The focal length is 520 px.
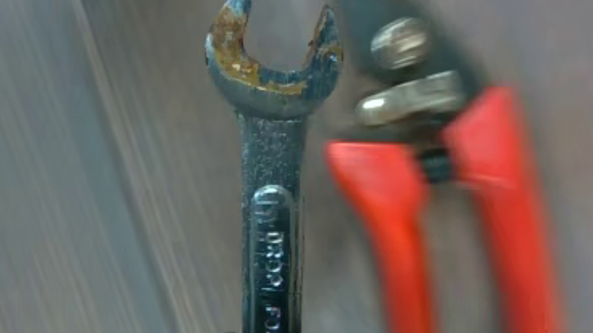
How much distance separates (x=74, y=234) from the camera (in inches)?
6.25

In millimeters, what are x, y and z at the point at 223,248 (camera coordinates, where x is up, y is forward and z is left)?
(-25, 157, 22)

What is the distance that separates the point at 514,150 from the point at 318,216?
56 millimetres

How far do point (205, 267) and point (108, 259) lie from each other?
0.031m

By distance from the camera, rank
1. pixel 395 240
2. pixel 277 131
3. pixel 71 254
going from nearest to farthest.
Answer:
pixel 277 131 → pixel 395 240 → pixel 71 254

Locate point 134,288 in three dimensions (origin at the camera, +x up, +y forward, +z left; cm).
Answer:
(-3.8, 16.0, 5.1)

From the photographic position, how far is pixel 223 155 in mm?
153

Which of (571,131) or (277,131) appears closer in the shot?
(277,131)

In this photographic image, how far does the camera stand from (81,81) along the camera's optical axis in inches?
5.99

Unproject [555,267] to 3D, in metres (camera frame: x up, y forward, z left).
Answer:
(-0.029, 0.154, -0.075)

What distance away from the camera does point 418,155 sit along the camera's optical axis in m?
0.137

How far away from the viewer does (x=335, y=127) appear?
0.489ft

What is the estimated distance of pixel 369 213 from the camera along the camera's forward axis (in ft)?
0.453

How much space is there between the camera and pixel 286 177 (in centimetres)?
8.3

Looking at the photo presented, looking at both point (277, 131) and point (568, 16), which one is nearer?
point (277, 131)

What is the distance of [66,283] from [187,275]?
0.039 metres

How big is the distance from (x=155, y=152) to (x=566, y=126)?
117mm

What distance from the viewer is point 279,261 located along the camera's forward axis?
82mm

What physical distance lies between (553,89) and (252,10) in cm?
8.6

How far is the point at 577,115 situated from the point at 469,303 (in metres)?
0.061

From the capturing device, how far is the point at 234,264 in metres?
0.158

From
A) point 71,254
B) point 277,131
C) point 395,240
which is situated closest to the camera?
point 277,131

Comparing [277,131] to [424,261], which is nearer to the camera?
[277,131]
